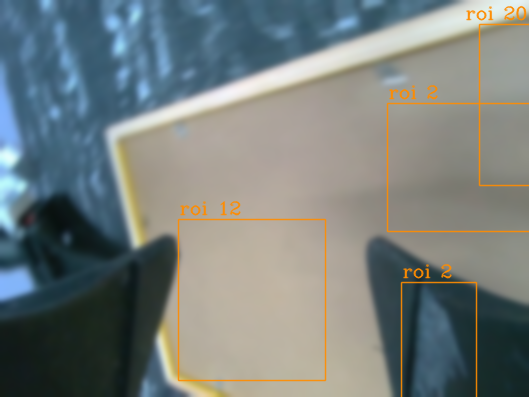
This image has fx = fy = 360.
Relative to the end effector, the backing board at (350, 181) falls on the right.
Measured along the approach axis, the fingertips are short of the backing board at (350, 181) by 9cm.
